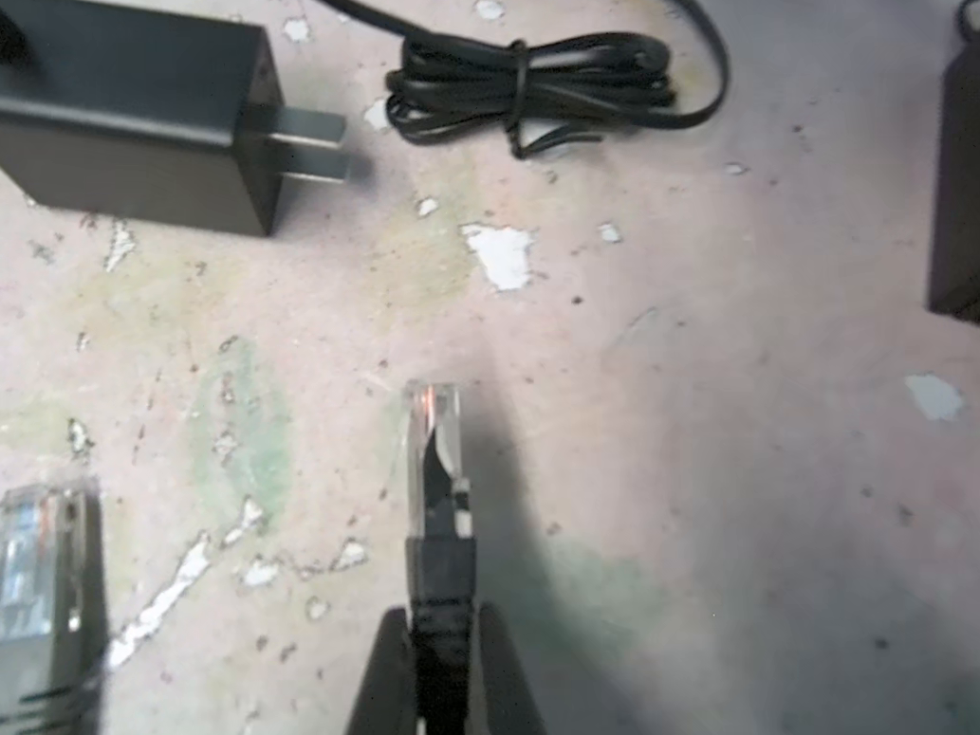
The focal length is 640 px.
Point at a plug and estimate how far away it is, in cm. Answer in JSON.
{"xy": [138, 119], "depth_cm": 10.6}
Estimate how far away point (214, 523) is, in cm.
11.7
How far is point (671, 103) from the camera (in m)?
0.145
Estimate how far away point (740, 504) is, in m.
0.124
